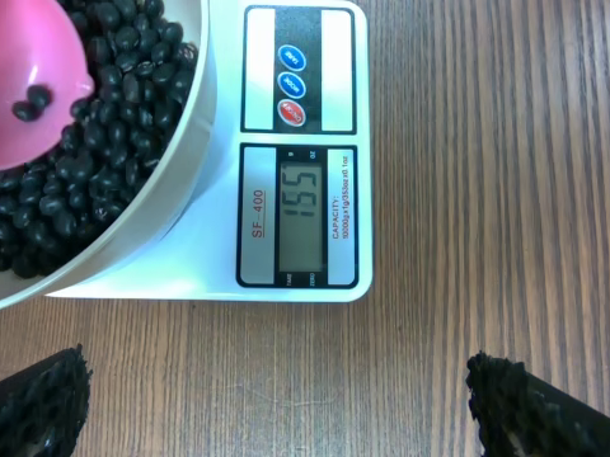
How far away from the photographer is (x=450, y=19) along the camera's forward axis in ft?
0.73

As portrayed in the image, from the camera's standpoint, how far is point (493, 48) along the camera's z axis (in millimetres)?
220

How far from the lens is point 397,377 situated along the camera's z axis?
0.20 metres

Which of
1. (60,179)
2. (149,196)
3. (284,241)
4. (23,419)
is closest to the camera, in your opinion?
(23,419)

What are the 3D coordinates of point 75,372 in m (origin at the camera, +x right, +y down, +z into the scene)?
(-0.050, 0.032, 0.088)

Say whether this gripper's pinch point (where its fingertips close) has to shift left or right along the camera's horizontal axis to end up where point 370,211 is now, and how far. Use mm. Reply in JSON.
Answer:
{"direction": "right", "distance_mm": 35}

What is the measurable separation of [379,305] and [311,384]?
0.05 m

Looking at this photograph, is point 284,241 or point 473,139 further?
point 473,139

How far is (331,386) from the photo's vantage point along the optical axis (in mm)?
199

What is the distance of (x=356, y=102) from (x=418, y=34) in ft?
0.20

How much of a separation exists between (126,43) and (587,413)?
18.8 cm

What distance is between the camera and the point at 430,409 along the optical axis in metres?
0.20

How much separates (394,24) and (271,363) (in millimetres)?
190

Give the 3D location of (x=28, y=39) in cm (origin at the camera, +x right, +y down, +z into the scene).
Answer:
(-10.8, -7.4, 15.6)

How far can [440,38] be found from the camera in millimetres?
222

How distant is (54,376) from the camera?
79mm

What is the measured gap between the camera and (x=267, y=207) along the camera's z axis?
0.630ft

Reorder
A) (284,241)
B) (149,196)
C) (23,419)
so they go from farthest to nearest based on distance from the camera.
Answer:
(284,241) > (149,196) > (23,419)

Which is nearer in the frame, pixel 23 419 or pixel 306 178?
pixel 23 419

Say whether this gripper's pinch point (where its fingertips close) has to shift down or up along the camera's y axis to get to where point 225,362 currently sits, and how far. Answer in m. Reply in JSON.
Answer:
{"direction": "down", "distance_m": 0.032}

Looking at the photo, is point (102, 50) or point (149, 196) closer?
point (149, 196)

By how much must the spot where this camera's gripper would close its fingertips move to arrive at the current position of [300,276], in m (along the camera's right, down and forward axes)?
(0.002, -0.012, 0.093)

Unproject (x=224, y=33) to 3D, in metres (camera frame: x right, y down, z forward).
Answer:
(-0.040, -0.097, 0.204)

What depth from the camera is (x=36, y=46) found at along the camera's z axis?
157mm

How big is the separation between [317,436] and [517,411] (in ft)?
0.44

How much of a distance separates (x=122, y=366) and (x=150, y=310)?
0.03m

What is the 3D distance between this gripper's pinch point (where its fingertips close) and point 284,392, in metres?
0.11
